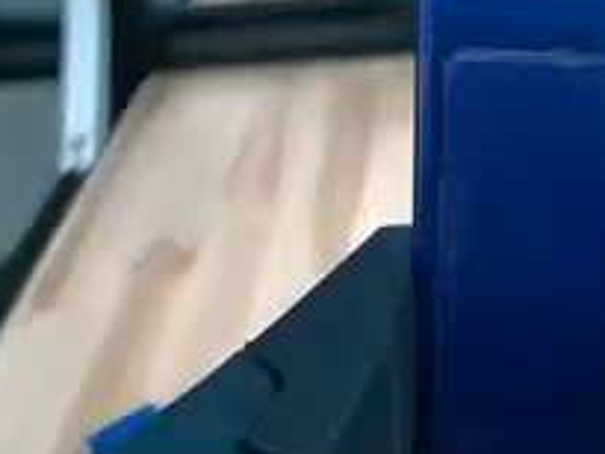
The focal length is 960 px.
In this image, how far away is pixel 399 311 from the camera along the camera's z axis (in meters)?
0.086

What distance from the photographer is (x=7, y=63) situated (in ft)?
2.581

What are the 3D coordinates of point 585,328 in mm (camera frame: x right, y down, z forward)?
(28, 10, 94)

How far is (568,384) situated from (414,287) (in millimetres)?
19

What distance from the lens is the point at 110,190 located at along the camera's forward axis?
653 millimetres

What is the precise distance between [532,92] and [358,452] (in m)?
0.040

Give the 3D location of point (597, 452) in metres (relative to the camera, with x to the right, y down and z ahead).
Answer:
(0.030, 0.023, 0.095)

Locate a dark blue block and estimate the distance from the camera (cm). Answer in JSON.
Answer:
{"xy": [591, 284], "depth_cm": 9.3}

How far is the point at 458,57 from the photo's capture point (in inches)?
3.70

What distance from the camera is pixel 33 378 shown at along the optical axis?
1.783ft

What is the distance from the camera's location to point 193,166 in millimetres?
652

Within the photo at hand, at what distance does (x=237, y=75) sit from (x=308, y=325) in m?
0.653

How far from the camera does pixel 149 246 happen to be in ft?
1.971

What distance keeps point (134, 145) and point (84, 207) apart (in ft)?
0.203

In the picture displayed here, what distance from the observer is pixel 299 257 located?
1.846 feet

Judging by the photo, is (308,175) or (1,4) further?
(1,4)
